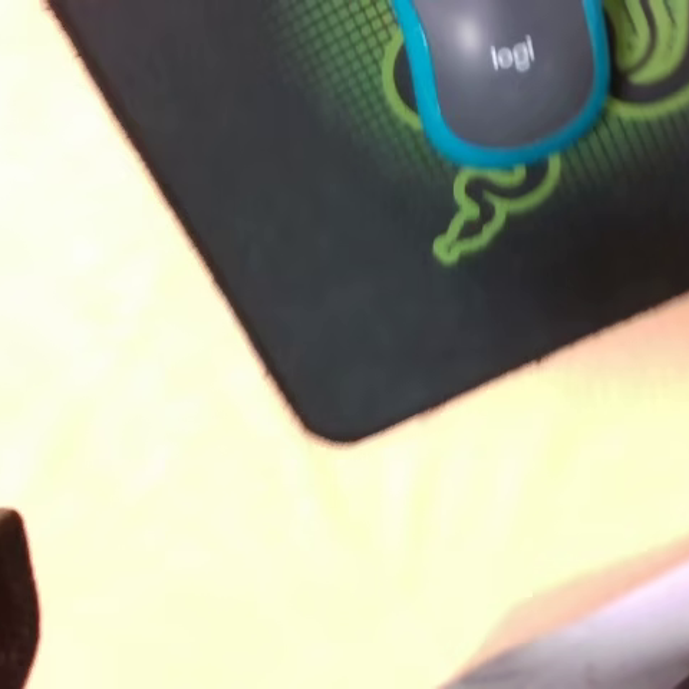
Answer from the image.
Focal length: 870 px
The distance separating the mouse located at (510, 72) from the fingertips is 154 millimetres.
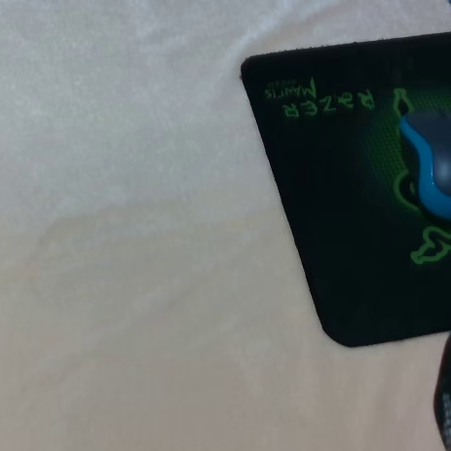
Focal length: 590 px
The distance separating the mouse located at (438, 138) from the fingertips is 339 millimetres.
